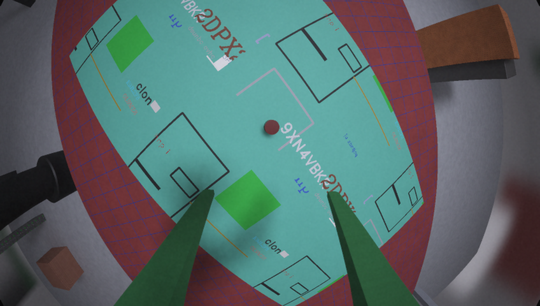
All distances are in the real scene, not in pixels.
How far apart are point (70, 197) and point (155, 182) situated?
1661 mm

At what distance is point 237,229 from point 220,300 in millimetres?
179

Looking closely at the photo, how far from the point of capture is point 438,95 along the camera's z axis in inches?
46.69

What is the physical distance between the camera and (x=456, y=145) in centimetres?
133.3

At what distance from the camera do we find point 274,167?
0.240 metres

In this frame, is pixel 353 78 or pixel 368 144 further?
pixel 368 144

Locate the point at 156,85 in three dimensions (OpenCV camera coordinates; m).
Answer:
(-0.142, -0.085, 0.200)

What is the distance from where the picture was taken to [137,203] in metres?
0.223

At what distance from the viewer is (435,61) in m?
0.777

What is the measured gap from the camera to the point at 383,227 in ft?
0.956

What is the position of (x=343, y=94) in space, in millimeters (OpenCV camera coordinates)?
(98, -79, 235)

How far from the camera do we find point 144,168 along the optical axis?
21.6cm

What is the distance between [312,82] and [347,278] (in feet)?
1.205

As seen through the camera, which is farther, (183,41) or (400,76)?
(400,76)

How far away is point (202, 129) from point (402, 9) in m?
0.401

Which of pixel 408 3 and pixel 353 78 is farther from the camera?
pixel 408 3

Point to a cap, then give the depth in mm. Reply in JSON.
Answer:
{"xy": [271, 127], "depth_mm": 219}

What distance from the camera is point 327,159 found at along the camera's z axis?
0.815ft
